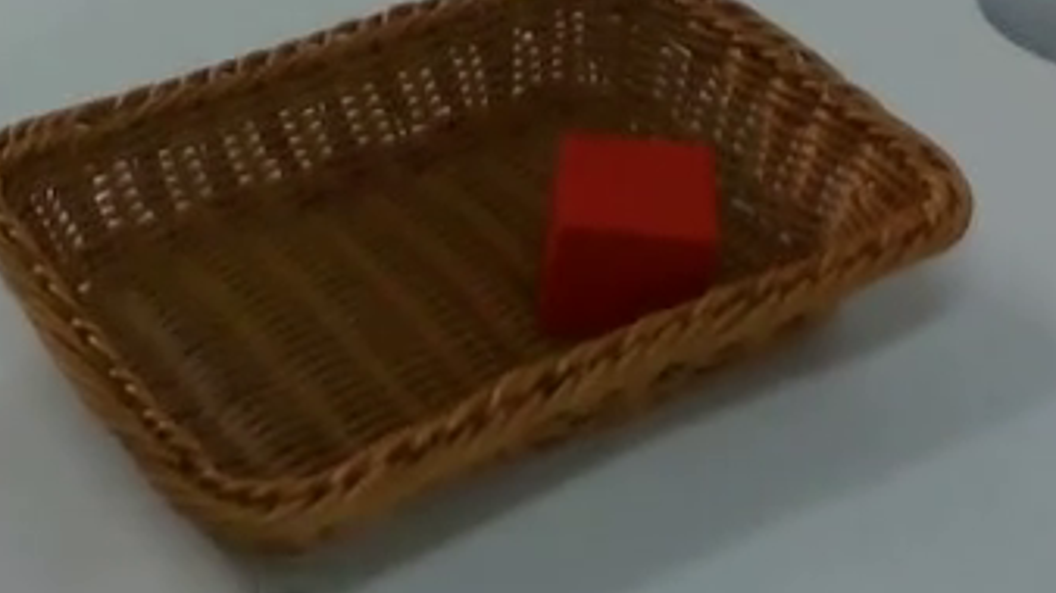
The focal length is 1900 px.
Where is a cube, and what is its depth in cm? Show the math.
Pixel: (629, 245)
Endpoints: (547, 233), (721, 246)
Size in the image = √((721 - 547)² + (246 - 233)²) = 174 px
Physical size ≈ 5.3 cm
Depth = focal length · physical size / size in the image = 1900 · 5.3 / 174 = 57.9 cm
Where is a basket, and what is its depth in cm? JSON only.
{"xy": [270, 254], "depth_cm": 65.8}
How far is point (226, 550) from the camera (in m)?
0.571
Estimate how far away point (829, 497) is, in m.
0.594
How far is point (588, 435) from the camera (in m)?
0.610
